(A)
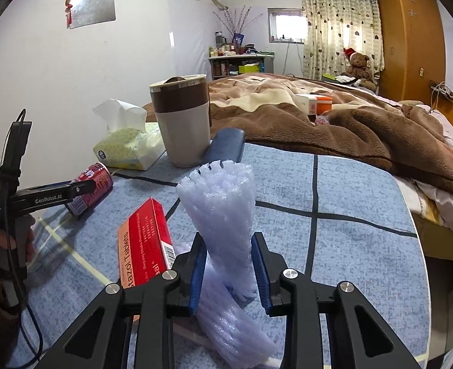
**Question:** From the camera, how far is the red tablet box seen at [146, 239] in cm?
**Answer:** 14.7 centimeters

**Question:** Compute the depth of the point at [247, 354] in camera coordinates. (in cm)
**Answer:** 8.0 centimeters

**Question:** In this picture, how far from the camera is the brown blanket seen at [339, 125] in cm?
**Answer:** 49.5 centimeters

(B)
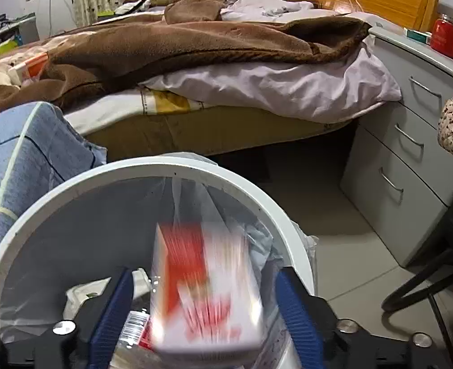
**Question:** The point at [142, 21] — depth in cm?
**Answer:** 134.7 centimeters

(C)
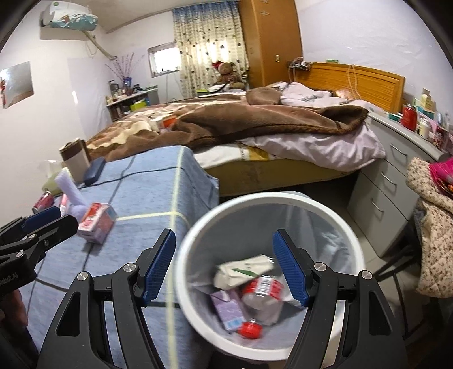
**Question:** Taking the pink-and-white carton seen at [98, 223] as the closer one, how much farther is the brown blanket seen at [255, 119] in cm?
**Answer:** 39.4 centimeters

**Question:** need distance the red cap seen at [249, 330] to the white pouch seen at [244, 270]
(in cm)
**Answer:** 9.5 centimeters

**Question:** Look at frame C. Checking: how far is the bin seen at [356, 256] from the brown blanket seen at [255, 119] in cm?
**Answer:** 58.3 centimeters

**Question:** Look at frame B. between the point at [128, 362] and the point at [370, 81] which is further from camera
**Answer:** The point at [370, 81]

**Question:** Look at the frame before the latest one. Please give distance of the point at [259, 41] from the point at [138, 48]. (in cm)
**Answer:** 29.8 centimeters

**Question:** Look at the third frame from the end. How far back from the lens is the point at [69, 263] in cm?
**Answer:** 15.5 centimeters

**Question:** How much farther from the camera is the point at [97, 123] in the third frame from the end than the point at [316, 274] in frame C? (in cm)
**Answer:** 98.1 centimeters

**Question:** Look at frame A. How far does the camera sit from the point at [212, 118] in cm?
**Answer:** 59.7 centimeters

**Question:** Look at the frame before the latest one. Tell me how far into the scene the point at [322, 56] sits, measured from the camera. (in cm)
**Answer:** 62.3 centimeters

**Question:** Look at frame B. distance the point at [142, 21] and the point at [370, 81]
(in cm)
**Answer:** 131.7 centimeters

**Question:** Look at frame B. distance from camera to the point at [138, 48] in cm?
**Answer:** 56.8 centimeters

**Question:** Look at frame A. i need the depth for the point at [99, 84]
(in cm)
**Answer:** 94.6 centimeters

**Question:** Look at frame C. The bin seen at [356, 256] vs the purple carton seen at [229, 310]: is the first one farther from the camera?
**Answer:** No

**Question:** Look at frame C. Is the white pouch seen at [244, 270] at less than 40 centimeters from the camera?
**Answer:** Yes

